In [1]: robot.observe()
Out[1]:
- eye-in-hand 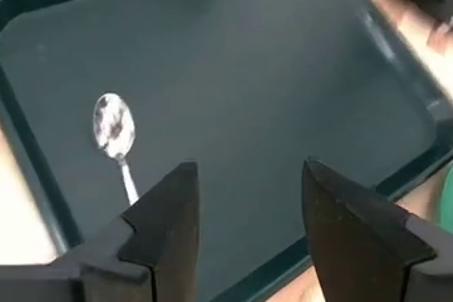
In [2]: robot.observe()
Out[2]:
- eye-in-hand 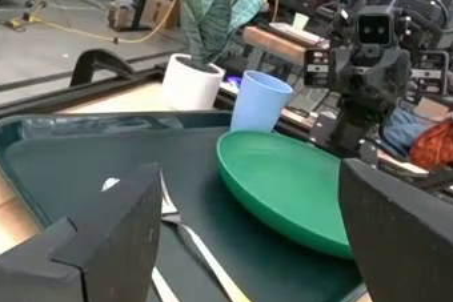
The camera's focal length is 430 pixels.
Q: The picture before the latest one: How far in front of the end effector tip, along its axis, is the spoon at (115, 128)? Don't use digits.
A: twenty-four centimetres
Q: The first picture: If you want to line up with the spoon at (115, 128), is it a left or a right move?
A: left
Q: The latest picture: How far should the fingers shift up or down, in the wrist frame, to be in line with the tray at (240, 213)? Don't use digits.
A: down twenty-two centimetres
